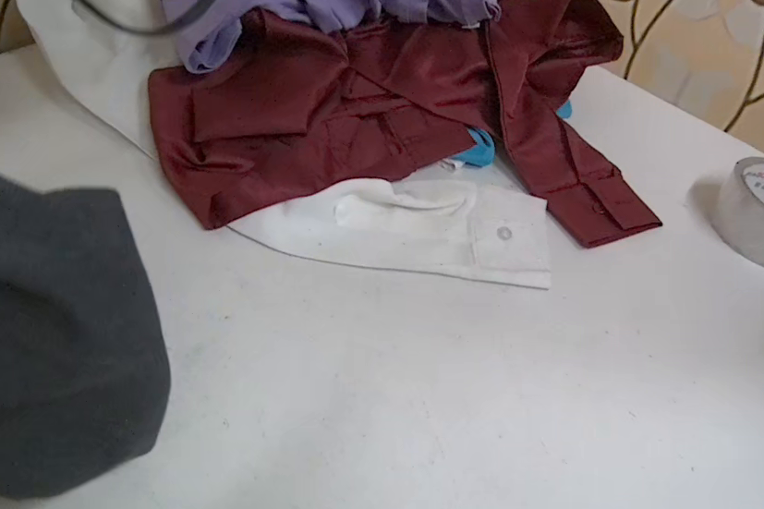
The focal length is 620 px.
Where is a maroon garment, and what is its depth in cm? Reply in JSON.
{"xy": [319, 108], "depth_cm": 51.7}
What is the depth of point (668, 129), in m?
0.661
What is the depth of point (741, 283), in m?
0.513
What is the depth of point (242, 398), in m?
0.355
